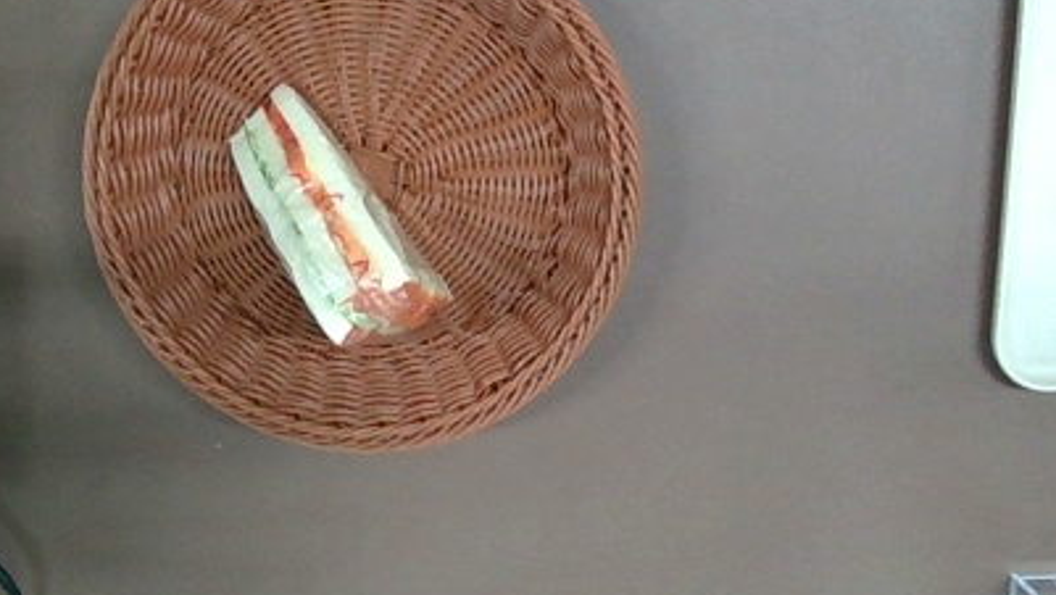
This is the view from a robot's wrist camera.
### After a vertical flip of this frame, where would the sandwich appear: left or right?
left

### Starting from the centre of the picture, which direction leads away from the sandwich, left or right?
right

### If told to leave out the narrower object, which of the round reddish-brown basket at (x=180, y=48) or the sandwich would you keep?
the round reddish-brown basket

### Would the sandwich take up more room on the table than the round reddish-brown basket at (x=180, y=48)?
no

